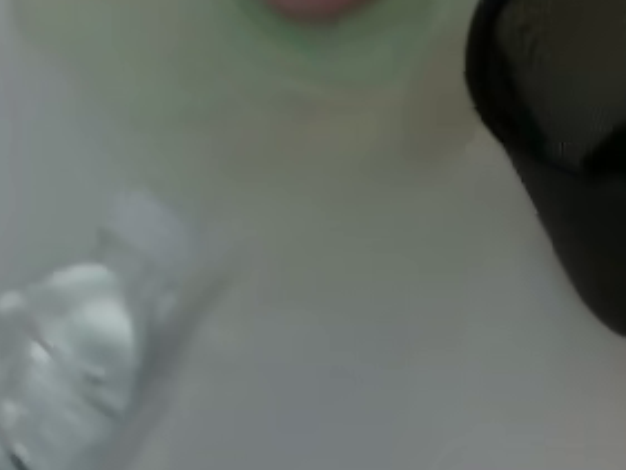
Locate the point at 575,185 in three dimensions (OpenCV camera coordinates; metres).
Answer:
(0.059, -0.011, 0.299)

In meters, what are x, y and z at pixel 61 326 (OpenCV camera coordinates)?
(-0.074, 0.027, 0.399)

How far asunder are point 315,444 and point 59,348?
0.081 metres

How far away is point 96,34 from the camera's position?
503 mm

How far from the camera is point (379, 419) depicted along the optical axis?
39.7cm

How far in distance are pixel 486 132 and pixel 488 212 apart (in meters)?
0.030

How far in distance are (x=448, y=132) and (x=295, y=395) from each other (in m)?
0.100

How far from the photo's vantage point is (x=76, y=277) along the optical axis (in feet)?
1.322

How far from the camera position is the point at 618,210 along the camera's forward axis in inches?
12.03

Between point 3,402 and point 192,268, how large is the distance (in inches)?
3.36

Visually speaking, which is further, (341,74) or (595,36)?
(341,74)

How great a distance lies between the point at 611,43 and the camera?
14.28 inches

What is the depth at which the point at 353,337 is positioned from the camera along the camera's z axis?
41.5cm

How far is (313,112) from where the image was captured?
18.27 inches

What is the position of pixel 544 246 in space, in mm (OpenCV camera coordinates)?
(70, 3, 405)

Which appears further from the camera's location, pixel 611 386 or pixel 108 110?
pixel 108 110

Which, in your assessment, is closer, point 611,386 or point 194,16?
point 611,386

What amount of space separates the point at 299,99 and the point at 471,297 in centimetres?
10.5

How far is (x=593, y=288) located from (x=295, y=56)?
0.160m

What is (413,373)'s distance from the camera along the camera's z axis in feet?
1.314

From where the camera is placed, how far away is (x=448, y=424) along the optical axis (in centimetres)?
38.8
